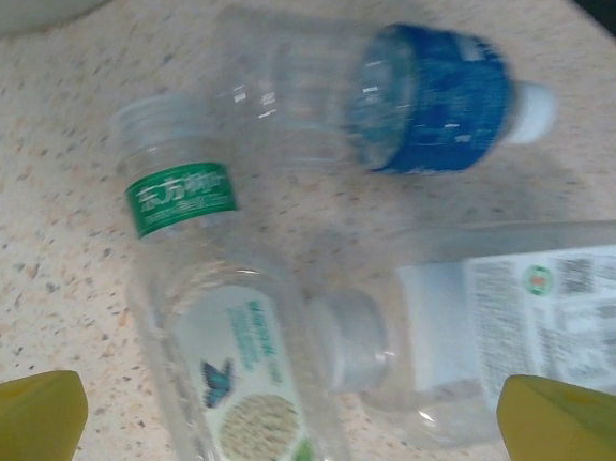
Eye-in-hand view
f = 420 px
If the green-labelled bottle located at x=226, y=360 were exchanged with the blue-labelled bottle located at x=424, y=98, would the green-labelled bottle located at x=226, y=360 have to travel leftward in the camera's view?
no
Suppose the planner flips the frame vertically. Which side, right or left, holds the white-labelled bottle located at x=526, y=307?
right
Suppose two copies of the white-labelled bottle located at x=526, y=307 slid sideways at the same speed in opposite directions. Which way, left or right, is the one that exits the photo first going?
right
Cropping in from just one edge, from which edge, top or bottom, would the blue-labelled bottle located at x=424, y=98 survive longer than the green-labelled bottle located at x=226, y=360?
bottom
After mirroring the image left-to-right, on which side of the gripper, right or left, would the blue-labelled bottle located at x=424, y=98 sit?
left
